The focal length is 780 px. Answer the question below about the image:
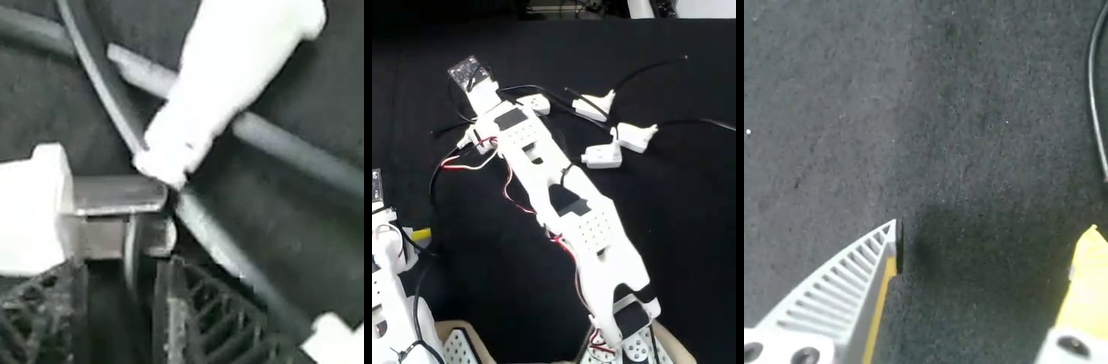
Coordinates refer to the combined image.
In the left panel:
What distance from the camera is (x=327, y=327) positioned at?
0.425 ft

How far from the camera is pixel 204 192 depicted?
0.138 meters

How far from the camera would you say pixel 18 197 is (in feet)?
0.425

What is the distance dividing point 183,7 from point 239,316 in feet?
0.180

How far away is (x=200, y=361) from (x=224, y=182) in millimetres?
39

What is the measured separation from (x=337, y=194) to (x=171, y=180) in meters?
0.029

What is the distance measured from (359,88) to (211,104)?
2.7 cm

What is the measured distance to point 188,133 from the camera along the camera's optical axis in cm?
13.3

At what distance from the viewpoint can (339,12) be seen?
0.141 meters

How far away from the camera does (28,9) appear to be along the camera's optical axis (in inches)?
5.27

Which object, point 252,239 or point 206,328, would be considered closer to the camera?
point 206,328

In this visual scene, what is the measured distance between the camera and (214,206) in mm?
138

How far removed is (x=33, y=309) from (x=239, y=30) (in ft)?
0.190

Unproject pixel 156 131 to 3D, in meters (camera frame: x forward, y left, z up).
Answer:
(0.133, 0.004, 0.009)

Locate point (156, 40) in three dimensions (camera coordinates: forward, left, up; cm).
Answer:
(13.6, 0.5, 2.5)

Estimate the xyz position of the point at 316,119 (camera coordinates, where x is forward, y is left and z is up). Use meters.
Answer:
(0.138, -0.023, 0.011)

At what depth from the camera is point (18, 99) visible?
0.439ft

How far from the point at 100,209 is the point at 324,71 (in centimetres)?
4.6

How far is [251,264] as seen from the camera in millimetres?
134
